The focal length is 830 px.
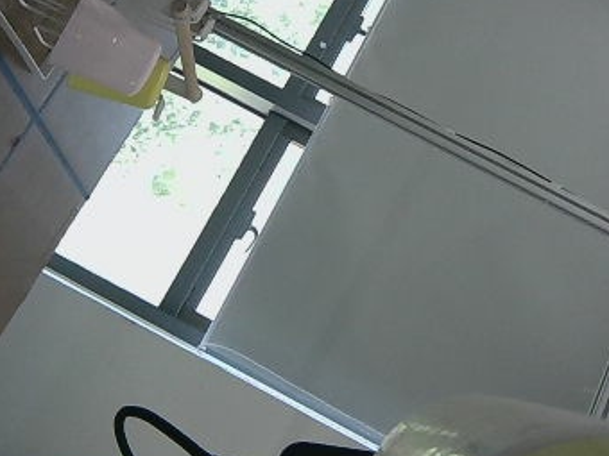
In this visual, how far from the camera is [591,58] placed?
272.2 centimetres

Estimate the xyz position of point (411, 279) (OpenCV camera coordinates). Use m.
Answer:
(0.338, 0.163, 2.656)

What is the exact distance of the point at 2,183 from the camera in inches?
40.05

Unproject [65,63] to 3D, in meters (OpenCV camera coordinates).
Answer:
(-0.213, -0.147, 0.735)

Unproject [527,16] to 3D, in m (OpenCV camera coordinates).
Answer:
(0.742, -0.703, 2.722)

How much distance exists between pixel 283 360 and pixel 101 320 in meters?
0.576

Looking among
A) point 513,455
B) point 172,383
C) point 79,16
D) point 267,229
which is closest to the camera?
point 513,455

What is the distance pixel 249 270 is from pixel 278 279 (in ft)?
0.310

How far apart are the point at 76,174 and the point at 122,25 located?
563mm

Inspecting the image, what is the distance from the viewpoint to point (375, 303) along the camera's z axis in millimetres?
2646

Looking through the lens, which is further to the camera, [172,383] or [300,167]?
[300,167]

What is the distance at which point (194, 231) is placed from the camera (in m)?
2.836

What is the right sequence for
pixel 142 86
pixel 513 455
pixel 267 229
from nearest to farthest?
pixel 513 455
pixel 142 86
pixel 267 229

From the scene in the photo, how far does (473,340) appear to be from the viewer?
265.5 centimetres

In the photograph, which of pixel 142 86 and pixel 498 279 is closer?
pixel 142 86

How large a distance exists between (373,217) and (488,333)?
0.514 meters

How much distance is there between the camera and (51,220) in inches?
49.69

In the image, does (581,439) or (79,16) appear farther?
(79,16)

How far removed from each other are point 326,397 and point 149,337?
0.590 m

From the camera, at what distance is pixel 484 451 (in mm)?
209

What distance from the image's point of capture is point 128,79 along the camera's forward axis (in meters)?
0.748

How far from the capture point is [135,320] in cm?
244.0

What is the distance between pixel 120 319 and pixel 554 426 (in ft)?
7.556
